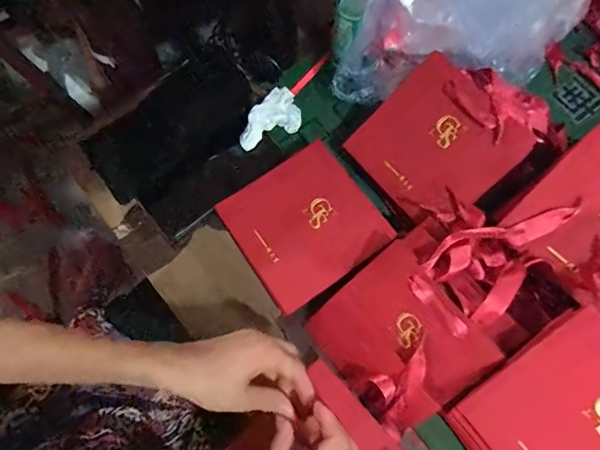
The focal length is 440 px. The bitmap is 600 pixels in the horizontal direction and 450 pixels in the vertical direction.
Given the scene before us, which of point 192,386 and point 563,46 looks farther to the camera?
point 563,46

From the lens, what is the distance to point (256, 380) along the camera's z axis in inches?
15.32

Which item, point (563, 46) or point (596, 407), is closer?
point (596, 407)

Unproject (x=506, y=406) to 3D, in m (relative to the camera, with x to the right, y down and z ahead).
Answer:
(0.174, 0.153, 0.372)

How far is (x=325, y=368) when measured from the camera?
43.0 cm

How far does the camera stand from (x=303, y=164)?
1.564ft

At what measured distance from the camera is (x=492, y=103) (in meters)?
0.439

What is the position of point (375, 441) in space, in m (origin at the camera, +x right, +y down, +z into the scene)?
(0.070, 0.202, 0.411)

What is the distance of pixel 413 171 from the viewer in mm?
475

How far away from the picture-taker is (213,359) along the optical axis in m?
0.370

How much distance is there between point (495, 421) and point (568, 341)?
0.298ft

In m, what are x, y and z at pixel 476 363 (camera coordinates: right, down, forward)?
(0.158, 0.124, 0.393)

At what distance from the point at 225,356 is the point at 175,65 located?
39.7 centimetres

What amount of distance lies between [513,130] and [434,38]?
6.90 inches

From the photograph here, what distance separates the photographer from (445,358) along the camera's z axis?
40.6 cm

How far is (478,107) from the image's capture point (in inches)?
17.55

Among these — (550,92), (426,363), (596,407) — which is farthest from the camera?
(550,92)

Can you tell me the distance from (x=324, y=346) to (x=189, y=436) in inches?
8.79

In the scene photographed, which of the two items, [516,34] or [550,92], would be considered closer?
[516,34]

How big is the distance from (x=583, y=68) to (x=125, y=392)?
0.699 m

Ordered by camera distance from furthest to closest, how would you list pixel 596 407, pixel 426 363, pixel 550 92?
pixel 550 92 > pixel 426 363 > pixel 596 407

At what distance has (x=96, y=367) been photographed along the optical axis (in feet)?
1.140

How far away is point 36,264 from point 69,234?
0.104 metres
